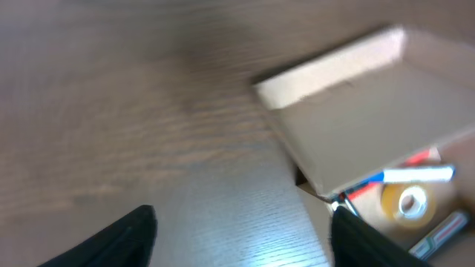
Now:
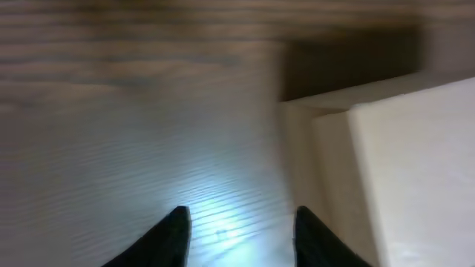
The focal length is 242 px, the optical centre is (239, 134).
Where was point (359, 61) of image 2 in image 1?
hidden
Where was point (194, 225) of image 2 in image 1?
out of view
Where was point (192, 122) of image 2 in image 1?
[230, 194]
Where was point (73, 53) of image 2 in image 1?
[153, 156]
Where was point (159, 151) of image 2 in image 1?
[208, 218]
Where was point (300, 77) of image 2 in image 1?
hidden
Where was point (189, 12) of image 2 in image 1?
[221, 118]
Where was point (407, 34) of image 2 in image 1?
hidden
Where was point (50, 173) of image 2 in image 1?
hidden
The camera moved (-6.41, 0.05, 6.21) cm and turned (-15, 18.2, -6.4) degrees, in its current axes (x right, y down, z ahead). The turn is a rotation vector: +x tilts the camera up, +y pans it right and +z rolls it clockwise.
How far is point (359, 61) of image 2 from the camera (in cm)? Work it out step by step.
In image 1: hidden, so can't triangulate
Depth ≈ 26.6 cm
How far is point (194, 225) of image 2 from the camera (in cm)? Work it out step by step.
In image 1: out of view, so can't triangulate
Depth ≈ 24.1 cm
